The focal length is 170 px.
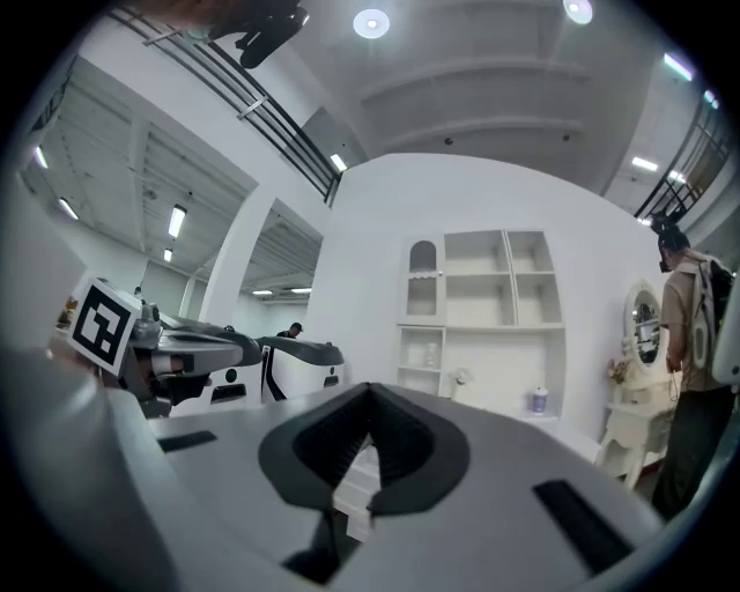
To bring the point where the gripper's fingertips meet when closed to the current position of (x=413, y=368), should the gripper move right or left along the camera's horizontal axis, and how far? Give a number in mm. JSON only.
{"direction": "right", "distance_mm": 246}

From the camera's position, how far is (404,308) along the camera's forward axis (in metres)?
1.087

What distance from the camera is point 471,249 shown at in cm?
121.9

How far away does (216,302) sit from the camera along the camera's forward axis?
103.4 cm

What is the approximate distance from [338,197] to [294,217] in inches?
32.56

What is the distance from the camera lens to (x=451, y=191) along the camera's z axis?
1.498 meters

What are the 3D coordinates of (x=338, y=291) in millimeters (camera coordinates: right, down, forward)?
(-343, -51, 1712)

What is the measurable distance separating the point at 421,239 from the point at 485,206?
2.583 ft

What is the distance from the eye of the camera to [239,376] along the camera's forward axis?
56.8cm

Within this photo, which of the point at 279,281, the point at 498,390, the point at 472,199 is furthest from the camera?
the point at 279,281

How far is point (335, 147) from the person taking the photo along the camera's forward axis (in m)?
3.412

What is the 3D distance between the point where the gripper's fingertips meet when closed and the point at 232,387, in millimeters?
732

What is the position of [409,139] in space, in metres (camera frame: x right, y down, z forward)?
(0.968, -4.116, 3.575)

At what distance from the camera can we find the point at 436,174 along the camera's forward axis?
1652mm

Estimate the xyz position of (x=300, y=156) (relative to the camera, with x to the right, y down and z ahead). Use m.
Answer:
(-1.015, -1.965, 1.944)

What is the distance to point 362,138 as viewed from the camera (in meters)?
3.237

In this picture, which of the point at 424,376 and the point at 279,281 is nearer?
the point at 424,376

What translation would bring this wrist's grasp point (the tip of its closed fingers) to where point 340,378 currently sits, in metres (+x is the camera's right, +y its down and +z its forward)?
(-0.221, 0.527, 1.054)

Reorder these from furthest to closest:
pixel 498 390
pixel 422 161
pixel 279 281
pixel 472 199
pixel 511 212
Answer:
pixel 279 281, pixel 422 161, pixel 472 199, pixel 511 212, pixel 498 390

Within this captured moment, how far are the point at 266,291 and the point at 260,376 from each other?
5.027 meters

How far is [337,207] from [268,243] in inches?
56.26

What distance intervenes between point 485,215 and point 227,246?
7.130 ft

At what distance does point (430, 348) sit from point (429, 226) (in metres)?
1.086

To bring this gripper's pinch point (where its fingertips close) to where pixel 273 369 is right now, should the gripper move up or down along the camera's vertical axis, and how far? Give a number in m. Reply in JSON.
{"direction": "down", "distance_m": 0.375}

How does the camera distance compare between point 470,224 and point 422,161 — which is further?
point 422,161

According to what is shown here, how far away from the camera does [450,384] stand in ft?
3.103

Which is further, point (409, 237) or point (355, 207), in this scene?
point (355, 207)
